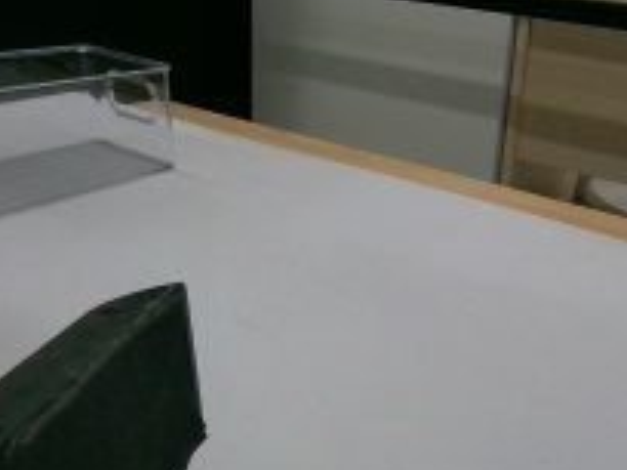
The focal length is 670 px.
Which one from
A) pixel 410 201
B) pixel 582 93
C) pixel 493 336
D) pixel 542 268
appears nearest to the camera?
pixel 493 336

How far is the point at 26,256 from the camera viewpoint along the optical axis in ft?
1.270

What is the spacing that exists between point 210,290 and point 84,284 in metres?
0.062

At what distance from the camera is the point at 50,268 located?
1.228ft

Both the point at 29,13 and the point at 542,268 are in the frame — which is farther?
the point at 29,13

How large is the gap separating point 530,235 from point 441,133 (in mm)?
1257

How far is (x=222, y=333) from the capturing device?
31.3 centimetres

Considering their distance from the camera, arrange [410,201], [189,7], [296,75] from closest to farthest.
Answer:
[410,201] < [189,7] < [296,75]

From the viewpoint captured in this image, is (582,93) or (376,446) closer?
(376,446)

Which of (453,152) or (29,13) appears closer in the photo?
(29,13)

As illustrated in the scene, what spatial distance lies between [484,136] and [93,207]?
1.246m

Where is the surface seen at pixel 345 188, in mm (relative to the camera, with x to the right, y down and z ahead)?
(25, -33, 486)

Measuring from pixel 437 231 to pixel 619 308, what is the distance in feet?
0.418

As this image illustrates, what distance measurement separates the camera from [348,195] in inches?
18.64

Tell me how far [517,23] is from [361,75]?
0.435m

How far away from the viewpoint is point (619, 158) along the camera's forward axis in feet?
4.597

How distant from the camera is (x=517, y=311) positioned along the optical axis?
1.064ft

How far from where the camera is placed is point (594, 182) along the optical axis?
6.380 feet

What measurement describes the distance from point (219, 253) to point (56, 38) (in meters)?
1.113

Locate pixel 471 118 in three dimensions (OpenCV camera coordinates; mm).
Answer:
(377, -278, 1562)

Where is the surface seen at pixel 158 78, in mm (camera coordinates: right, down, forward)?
(-101, -106, 486)

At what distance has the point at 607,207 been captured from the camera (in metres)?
1.866

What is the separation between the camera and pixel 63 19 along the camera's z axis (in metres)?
1.347
